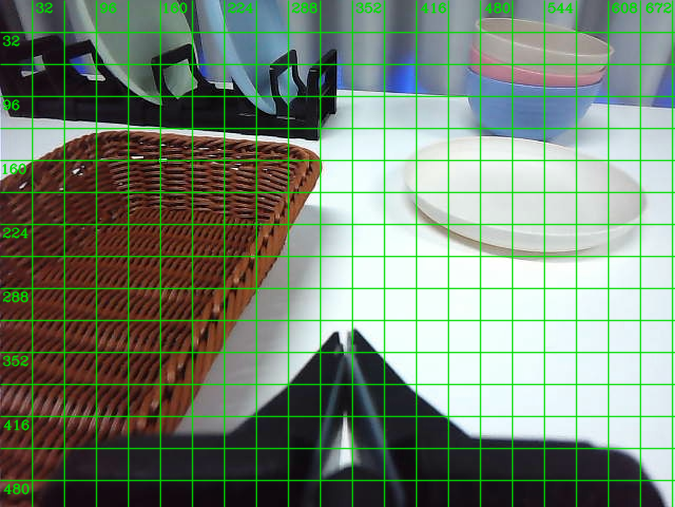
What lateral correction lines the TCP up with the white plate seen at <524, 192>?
right: 16.5 centimetres

